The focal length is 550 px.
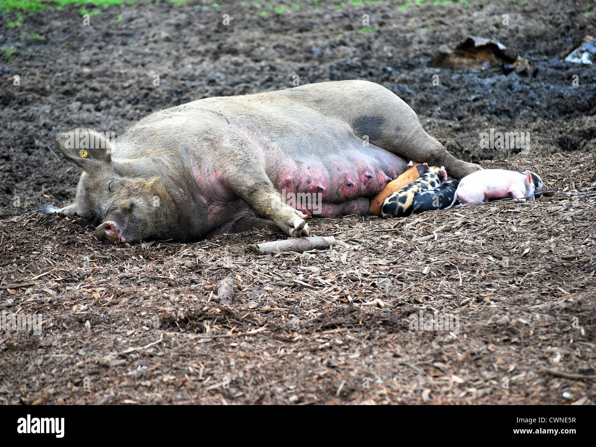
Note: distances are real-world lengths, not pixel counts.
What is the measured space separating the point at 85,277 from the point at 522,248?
3275mm

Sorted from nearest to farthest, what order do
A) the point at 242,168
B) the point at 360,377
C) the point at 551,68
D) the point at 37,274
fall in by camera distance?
the point at 360,377
the point at 37,274
the point at 242,168
the point at 551,68

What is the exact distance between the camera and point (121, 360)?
2.98 m

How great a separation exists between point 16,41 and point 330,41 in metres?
5.91

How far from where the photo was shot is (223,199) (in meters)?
5.05

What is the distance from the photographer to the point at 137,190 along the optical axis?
15.1ft

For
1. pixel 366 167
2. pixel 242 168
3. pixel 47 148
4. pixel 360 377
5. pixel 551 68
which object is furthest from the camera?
pixel 551 68

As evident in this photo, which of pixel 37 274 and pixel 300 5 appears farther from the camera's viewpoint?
pixel 300 5

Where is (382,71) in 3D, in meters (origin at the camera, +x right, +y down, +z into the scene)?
(1.40, -2.50, 9.05)

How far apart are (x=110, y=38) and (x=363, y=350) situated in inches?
377

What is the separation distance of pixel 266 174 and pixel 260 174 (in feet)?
0.50

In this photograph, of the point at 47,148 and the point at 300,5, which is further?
the point at 300,5

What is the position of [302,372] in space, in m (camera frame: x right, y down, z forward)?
(0.02, 0.76, 2.80)

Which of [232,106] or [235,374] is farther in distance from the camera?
[232,106]

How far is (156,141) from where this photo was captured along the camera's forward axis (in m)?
4.98

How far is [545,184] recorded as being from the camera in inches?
221

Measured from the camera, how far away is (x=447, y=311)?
3389 millimetres

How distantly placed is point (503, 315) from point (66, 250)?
337 cm

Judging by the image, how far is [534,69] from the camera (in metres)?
8.84

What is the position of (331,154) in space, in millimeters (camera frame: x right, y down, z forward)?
(351, -719, 5727)

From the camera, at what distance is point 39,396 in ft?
9.01

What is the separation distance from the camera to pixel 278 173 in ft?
17.6

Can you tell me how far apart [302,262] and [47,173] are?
438 cm
